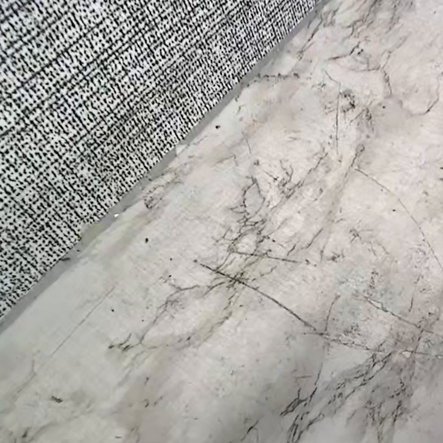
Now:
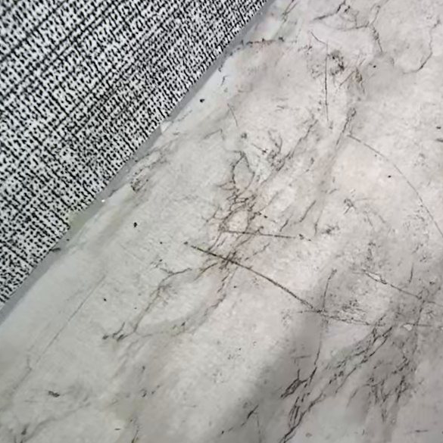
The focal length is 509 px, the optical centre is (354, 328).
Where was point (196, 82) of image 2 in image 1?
[212, 110]
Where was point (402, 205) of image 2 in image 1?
[405, 238]
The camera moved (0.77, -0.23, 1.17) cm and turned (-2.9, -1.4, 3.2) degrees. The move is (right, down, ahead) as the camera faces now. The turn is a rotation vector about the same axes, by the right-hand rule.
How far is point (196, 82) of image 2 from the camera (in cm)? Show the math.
Same point in image 1: (212, 110)
Lens distortion: small, but non-square pixels can throw off triangulation
Depth by eye ≈ 39.4 cm
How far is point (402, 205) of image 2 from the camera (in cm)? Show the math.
Same point in image 1: (405, 238)
Lens distortion: small, but non-square pixels can throw off triangulation
Depth by eye ≈ 30.7 cm
